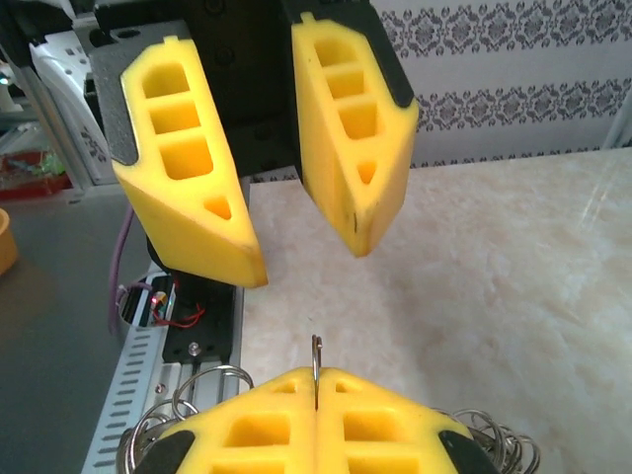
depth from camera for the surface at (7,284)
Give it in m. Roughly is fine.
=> Estimated at 0.51 meters.
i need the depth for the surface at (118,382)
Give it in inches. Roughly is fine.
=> Approximately 15 inches.
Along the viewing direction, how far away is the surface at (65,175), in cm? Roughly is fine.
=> The depth is 69 centimeters.
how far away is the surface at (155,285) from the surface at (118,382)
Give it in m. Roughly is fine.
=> Just about 0.14 meters.
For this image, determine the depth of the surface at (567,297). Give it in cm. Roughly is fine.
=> Its depth is about 44 centimeters.
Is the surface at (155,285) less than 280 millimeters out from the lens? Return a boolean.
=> false
